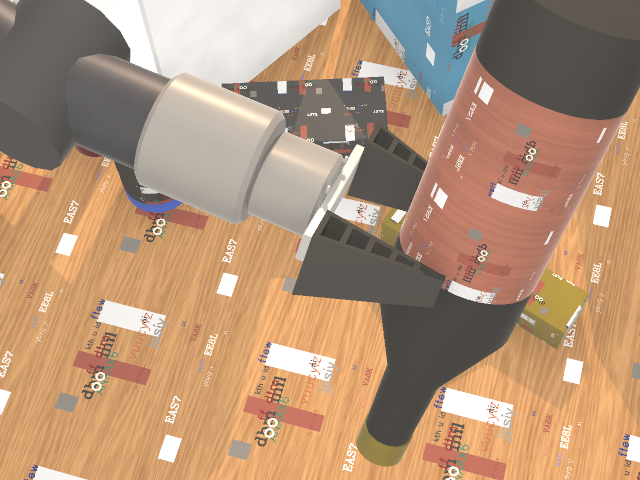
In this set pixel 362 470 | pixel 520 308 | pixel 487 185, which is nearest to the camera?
pixel 487 185

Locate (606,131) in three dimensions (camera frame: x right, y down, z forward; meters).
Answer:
(0.129, -0.049, 0.484)

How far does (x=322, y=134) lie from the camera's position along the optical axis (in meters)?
0.927

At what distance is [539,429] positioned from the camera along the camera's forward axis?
0.879m

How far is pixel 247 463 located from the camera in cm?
87.2

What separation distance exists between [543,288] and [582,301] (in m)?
0.033

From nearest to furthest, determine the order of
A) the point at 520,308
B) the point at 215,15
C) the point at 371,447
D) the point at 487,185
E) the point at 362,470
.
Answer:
the point at 487,185, the point at 520,308, the point at 371,447, the point at 362,470, the point at 215,15

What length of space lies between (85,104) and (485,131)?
0.682 ft

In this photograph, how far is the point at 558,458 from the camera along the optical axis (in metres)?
0.867

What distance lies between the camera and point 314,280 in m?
0.521

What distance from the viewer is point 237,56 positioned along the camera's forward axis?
3.265ft

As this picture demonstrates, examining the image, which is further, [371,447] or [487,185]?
[371,447]

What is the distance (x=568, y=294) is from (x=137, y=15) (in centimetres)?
50.6

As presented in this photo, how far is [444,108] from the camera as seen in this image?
100.7 centimetres

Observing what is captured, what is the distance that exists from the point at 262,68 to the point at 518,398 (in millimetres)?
401

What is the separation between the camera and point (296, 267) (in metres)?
0.951

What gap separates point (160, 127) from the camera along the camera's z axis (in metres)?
0.544

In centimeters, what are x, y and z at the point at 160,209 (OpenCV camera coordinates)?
(-14.5, -2.8, 97.5)

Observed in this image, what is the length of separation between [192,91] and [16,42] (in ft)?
0.308

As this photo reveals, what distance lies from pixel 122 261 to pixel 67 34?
42.1 centimetres

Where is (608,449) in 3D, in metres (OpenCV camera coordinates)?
(0.233, 0.169, 0.870)

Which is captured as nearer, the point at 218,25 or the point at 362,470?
the point at 362,470
